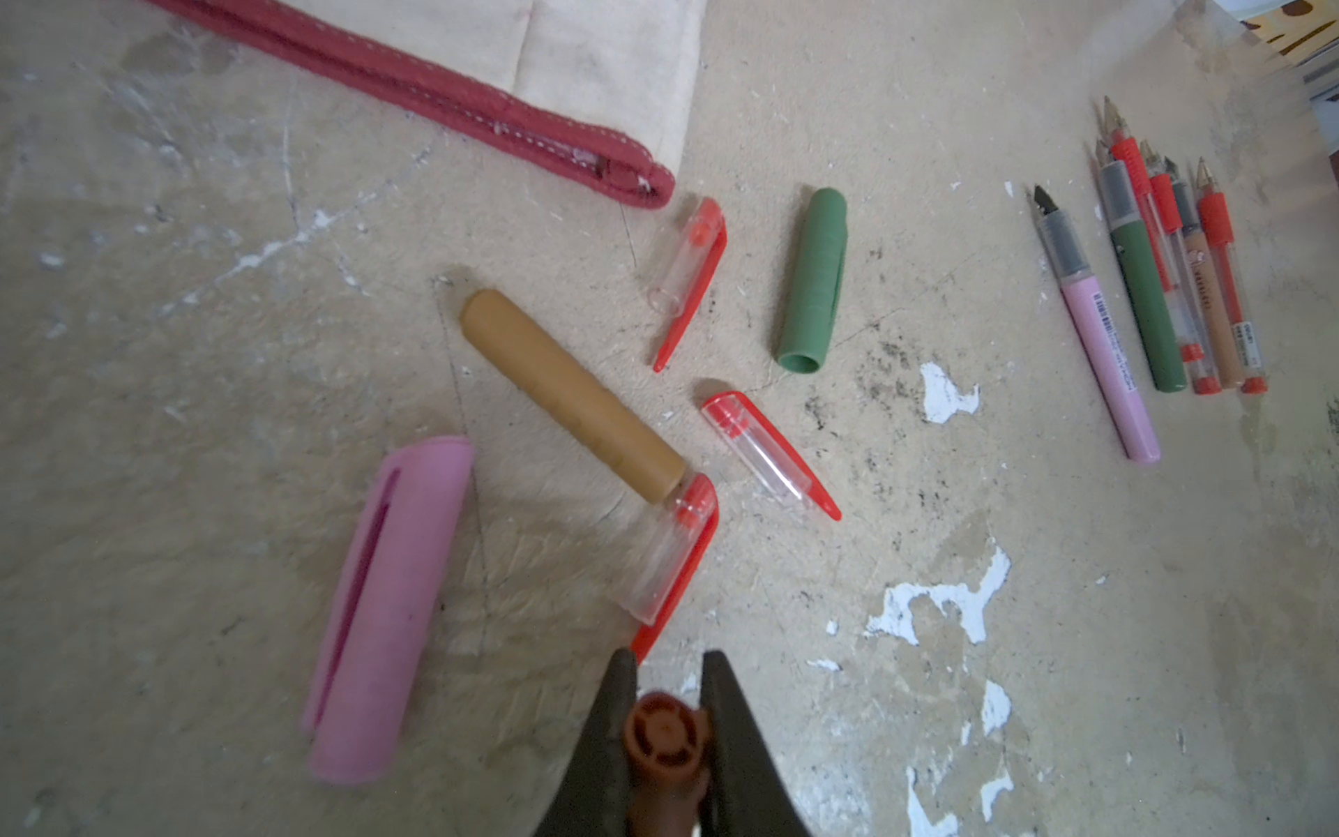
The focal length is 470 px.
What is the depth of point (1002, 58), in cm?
22.8
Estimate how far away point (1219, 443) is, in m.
0.24
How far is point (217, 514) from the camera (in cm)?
8.8
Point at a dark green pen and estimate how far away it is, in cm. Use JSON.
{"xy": [1113, 178], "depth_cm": 23.8}
